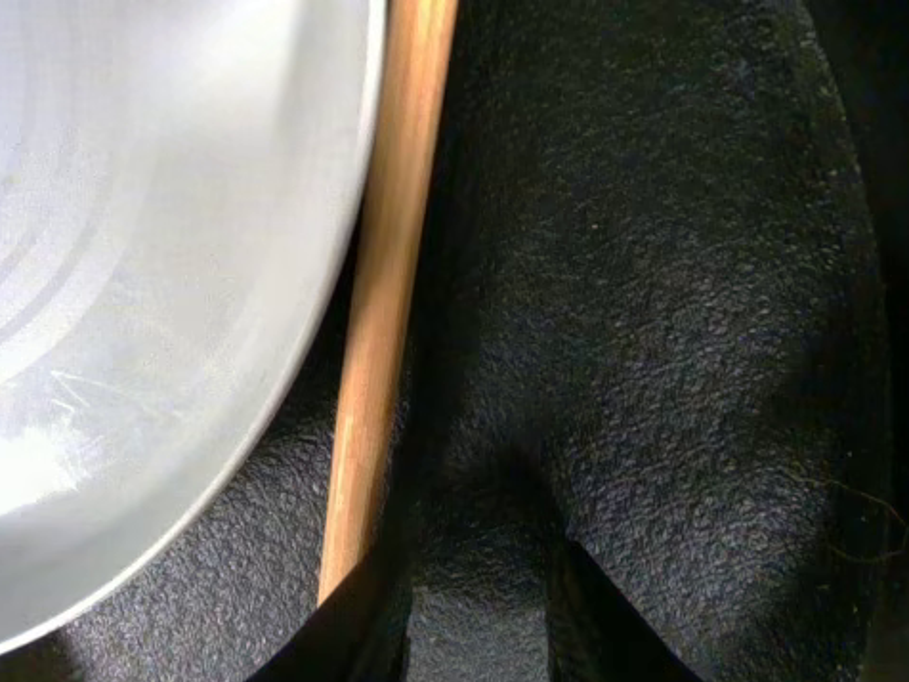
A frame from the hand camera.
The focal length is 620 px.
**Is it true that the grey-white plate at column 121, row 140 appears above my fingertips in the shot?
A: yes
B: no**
A

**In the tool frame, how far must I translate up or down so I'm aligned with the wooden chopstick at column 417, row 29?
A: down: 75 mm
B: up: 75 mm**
B

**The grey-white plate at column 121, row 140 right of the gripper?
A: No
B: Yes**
A

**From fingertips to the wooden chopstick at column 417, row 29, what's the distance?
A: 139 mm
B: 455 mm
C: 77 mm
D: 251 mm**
C

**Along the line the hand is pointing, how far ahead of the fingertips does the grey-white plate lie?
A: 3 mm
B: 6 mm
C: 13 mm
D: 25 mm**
D

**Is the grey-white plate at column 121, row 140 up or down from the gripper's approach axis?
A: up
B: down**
A

